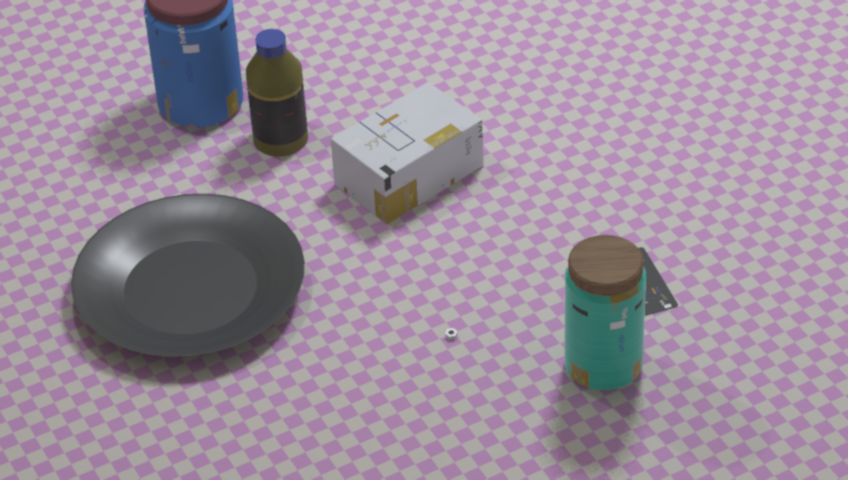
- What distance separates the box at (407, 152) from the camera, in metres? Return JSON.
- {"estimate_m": 2.30}
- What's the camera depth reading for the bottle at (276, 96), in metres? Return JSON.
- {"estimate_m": 2.34}
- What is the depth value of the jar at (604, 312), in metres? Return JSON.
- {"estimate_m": 2.07}
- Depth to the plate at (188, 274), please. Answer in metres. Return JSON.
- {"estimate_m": 2.27}
